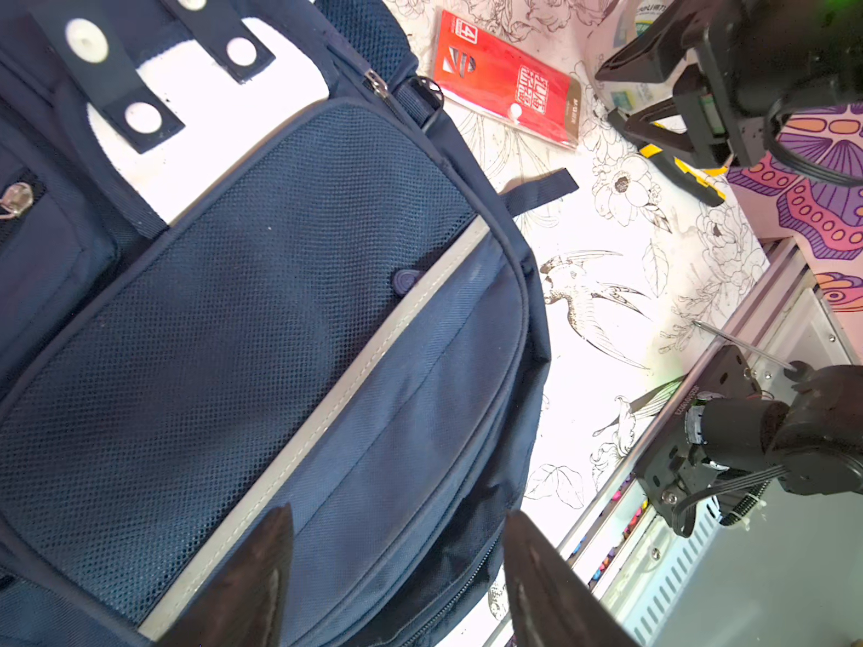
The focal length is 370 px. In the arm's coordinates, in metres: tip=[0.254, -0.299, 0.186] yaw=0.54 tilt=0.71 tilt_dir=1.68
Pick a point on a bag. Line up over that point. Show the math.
Bag: at (269, 291)
Spot straight below the gripper: (336, 473)
Gap right in the image ≈ -0.032 m
Gap up in the image ≈ 0.076 m
Image right, in the arm's axes = (cos(yaw), sin(yaw)) = (cos(0.54), sin(0.54)) = (0.858, 0.514)
Image up, in the arm's axes = (-sin(yaw), cos(yaw)) = (-0.514, 0.858)
Move = gap right × image right + gap up × image up = -0.032 × (0.858, 0.514) + 0.076 × (-0.514, 0.858) = (-0.067, 0.049) m
Target = tip + move = (0.254, -0.299) + (-0.067, 0.049) = (0.187, -0.250) m
Length of the move = √((-0.067)² + 0.049²) = 0.083 m
Lined up already (within 0.02 m)? 0.083 ≥ 0.02, so no
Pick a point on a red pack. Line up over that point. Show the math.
Red pack: at (484, 74)
Spot straight below the gripper: (336, 473)
Gap right in the image ≈ 0.147 m
Gap up in the image ≈ 0.302 m
Image right, in the arm's axes = (cos(yaw), sin(yaw)) = (cos(0.54), sin(0.54)) = (0.858, 0.514)
Image up, in the arm's axes = (-sin(yaw), cos(yaw)) = (-0.514, 0.858)
Move = gap right × image right + gap up × image up = 0.147 × (0.858, 0.514) + 0.302 × (-0.514, 0.858) = (-0.029, 0.335) m
Target = tip + move = (0.254, -0.299) + (-0.029, 0.335) = (0.225, 0.036) m
Length of the move = √((-0.029)² + 0.335²) = 0.336 m
Lined up already (within 0.02 m)? 0.336 ≥ 0.02, so no
